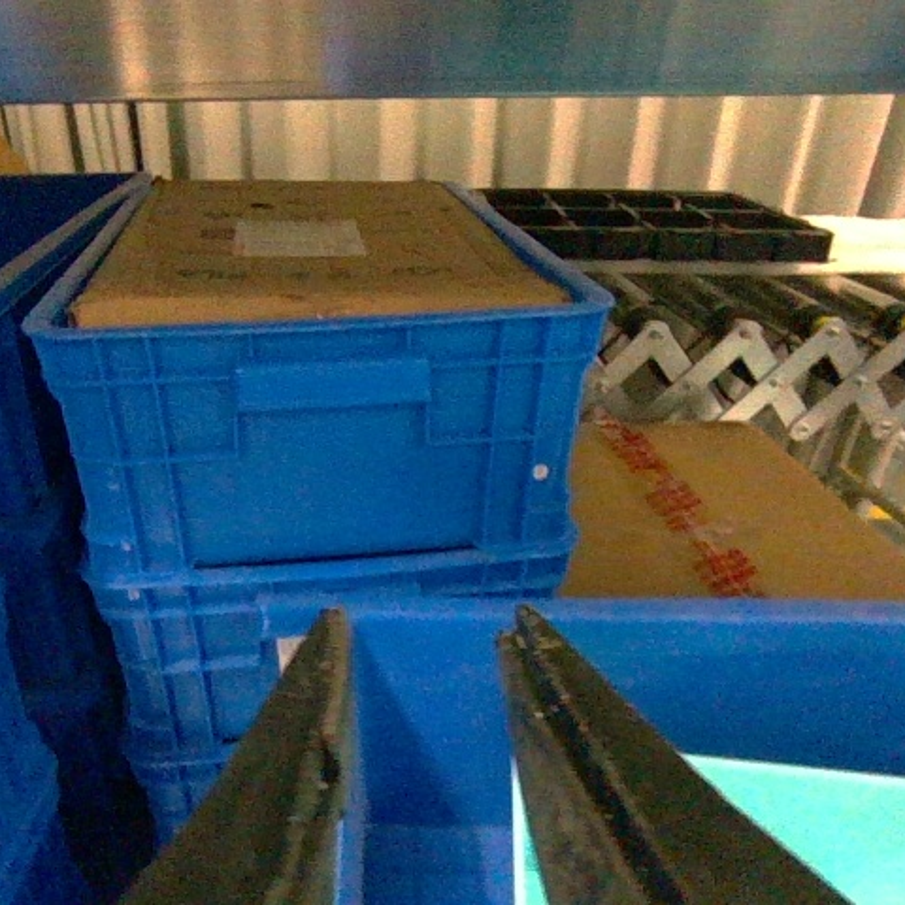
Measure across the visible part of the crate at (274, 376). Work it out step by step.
Actual size ≈ 30.6 cm
Edges: (53, 388), (591, 359)
Size in pixels = √((591 − 53)² + (388 − 359)²) = 539 px
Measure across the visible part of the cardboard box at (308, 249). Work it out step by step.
Actual size ≈ 29.3 cm
Edges: (108, 255), (502, 244)
Size in pixels = √((502 − 108)² + (255 − 244)²) = 394 px
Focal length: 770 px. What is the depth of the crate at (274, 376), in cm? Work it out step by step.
Depth = focal length × actual size ÷ size in pixels = 770 × 30.6 ÷ 539 = 43.7 cm
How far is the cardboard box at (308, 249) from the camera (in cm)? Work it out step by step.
Depth = focal length × actual size ÷ size in pixels = 770 × 29.3 ÷ 394 = 57.3 cm
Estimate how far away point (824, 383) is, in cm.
100.4
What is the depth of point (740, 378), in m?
1.008
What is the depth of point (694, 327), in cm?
99.3
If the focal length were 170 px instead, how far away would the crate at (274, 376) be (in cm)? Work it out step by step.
Depth = focal length × actual size ÷ size in pixels = 170 × 30.6 ÷ 539 = 9.7 cm
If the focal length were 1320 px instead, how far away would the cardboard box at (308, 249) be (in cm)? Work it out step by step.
Depth = focal length × actual size ÷ size in pixels = 1320 × 29.3 ÷ 394 = 98.2 cm
